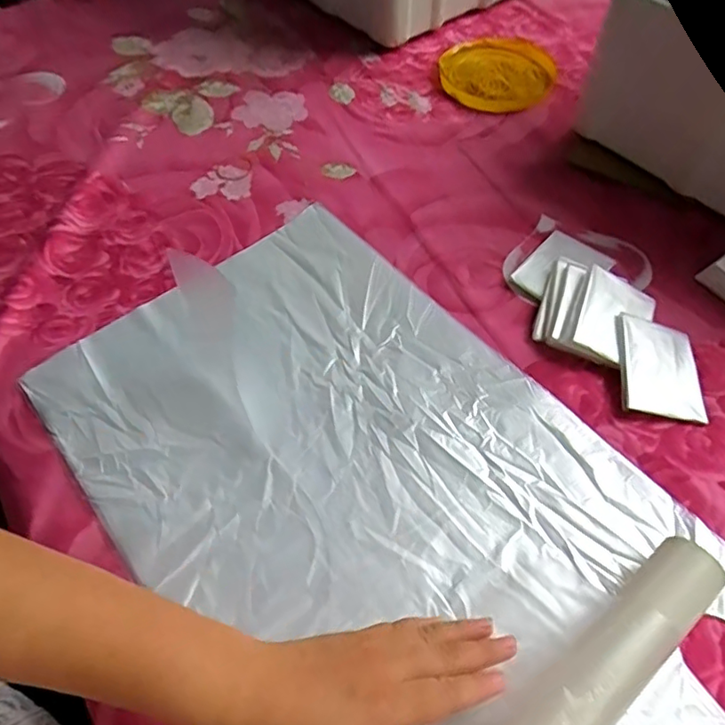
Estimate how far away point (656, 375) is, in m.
0.439
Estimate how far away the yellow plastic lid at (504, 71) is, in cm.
68.9
